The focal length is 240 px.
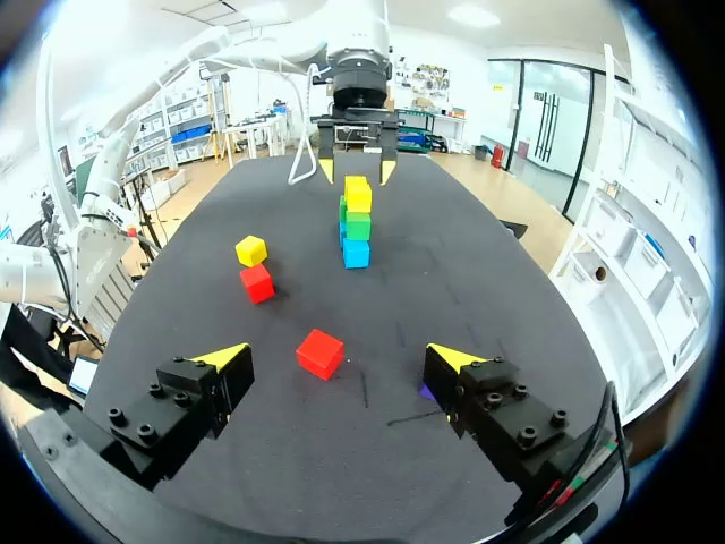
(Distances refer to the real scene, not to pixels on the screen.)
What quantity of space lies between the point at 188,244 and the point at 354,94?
0.36 meters

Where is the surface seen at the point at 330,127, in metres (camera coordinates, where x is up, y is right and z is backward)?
(0.196, -0.025, -0.302)

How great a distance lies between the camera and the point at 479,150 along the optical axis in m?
3.77

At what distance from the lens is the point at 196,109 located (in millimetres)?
3173

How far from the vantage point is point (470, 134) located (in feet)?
12.84

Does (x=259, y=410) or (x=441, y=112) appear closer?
(x=259, y=410)

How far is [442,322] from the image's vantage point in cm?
24.7

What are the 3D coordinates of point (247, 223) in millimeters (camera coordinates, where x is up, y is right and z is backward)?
(74, -181, -404)

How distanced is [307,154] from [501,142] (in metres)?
4.55

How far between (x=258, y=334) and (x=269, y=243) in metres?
0.17

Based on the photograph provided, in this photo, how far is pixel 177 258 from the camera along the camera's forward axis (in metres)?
0.33

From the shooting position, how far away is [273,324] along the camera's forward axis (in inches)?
9.63

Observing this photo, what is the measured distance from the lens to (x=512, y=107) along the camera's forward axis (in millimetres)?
2847

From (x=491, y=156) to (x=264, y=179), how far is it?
4.88m

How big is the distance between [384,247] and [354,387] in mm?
212

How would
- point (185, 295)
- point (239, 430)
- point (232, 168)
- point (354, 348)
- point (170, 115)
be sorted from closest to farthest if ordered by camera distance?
point (239, 430), point (354, 348), point (185, 295), point (232, 168), point (170, 115)

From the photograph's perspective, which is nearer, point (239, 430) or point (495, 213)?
point (239, 430)

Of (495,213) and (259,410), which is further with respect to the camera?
(495,213)

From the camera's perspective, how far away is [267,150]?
137.61 inches

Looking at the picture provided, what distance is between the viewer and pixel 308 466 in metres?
0.14

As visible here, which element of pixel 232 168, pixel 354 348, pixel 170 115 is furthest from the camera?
pixel 170 115

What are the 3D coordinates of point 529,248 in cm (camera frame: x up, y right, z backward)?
(14.0, 162.2, -168.4)
